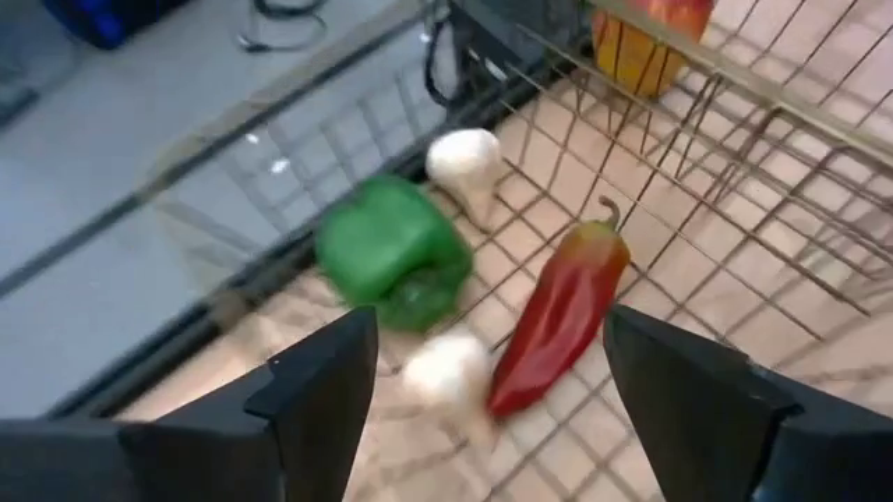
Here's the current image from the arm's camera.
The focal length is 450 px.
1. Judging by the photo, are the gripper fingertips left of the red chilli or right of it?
left
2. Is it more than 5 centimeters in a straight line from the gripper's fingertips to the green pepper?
yes
